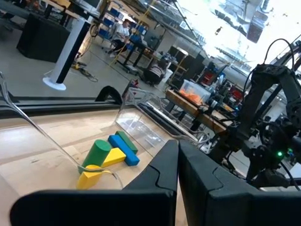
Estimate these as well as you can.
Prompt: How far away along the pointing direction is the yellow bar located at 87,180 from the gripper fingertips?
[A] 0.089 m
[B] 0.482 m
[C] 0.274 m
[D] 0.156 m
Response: D

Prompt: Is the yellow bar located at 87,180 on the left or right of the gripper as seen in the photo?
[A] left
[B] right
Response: A

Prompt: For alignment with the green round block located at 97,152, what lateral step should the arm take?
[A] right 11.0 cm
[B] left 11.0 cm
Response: B

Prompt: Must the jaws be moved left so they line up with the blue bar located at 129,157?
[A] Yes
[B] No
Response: A

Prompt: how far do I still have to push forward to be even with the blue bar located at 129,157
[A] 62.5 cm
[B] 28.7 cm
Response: B

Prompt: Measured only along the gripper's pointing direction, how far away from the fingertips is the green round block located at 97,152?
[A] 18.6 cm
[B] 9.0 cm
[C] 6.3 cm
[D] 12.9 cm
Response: A

